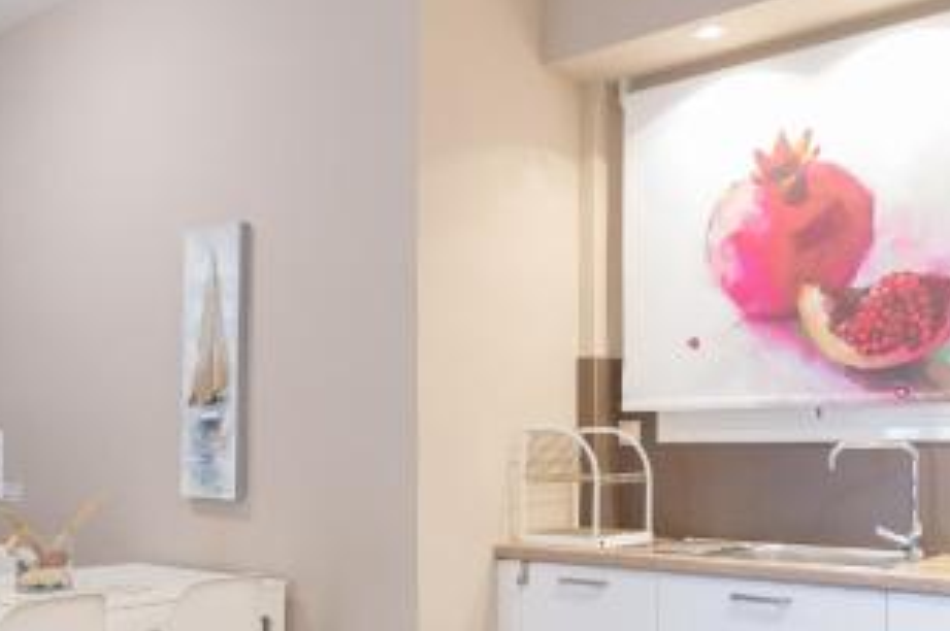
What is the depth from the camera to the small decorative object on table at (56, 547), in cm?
298.8
